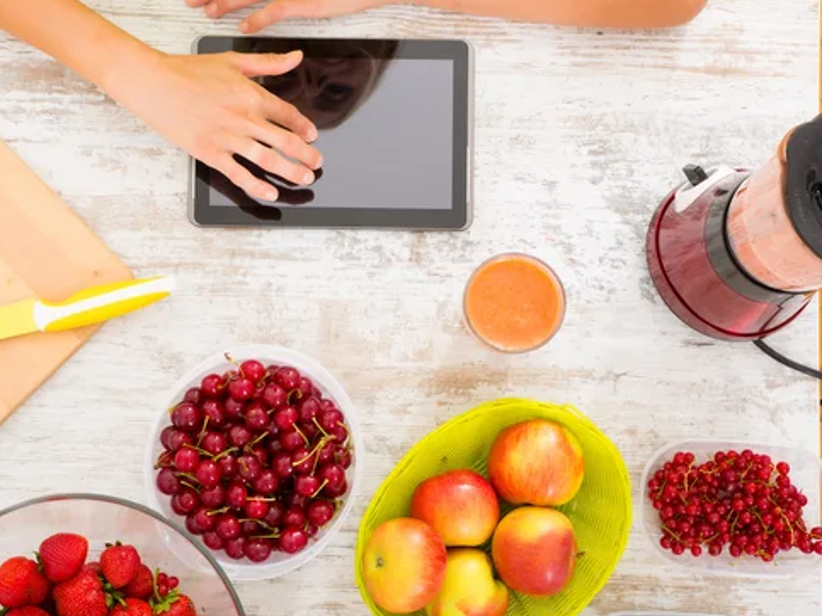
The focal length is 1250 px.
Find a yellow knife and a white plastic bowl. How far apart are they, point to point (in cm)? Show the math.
Yellow knife: pixel (0, 325), depth ≈ 110.0 cm
White plastic bowl: pixel (327, 392), depth ≈ 111.4 cm
Gap across the image ≈ 29.4 cm
Depth gap = 111.4 - 110.0 = 1.4 cm
Distance = sqrt(gap across the image^2 + depth gap^2) = sqrt(29.4^2 + 1.4^2) = 29.4 cm
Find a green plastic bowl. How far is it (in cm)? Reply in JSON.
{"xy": [584, 514], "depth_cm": 109.7}
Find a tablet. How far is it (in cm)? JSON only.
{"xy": [359, 136], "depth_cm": 111.4}
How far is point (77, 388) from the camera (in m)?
1.125
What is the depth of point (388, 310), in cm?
113.2
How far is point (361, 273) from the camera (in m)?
1.133
